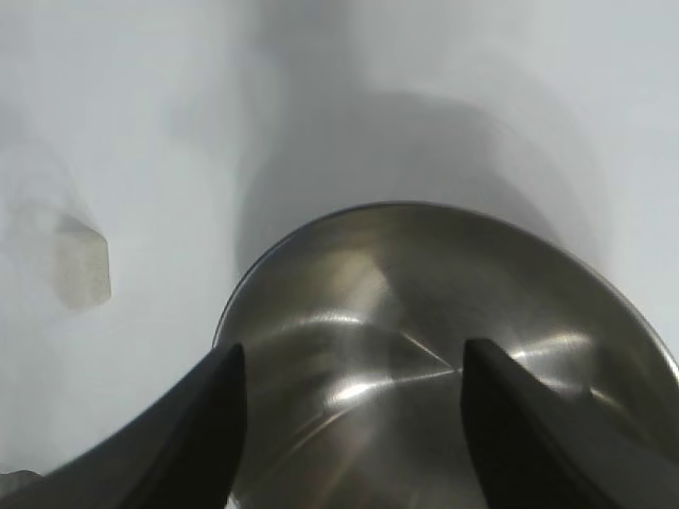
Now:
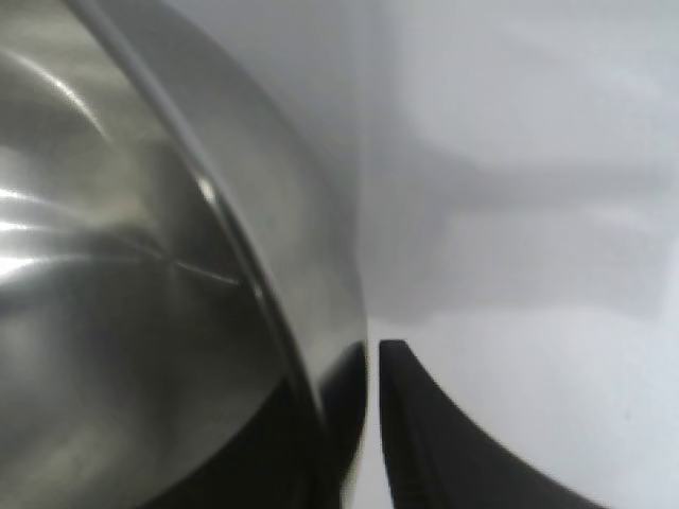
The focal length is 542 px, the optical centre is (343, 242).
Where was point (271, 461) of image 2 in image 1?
on the gripper
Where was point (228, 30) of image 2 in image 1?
[295, 189]
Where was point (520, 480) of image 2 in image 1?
on the gripper
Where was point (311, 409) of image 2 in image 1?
on the gripper
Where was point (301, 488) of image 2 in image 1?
on the gripper
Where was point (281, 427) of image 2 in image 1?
on the gripper
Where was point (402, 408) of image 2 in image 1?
on the gripper
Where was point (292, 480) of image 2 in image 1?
on the gripper
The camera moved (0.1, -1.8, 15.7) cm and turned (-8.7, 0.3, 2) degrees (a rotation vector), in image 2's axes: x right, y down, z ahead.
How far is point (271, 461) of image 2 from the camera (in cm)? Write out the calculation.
Match in image 1: it moves with the camera, so can't triangulate
Estimated depth ≈ 7.3 cm
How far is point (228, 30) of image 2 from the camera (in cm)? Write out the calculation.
Match in image 1: (295, 189)
Lens distortion: small
Corrected for the turn = (295, 189) rotated by (8.7, -0.3, -2) degrees = (287, 106)
Shift in y = 106 − 30 = 76 px
Pixels from centre = 106 − 242 = -136 px
Depth = (focal length × move down − pixels from centre × move ahead) ÷ shift = (542 × (-1.8) − (-136) × 15.7) ÷ 76 = (-975.6 − (-2135.2)) ÷ 76 = 1159.6 ÷ 76 = 15.3 cm
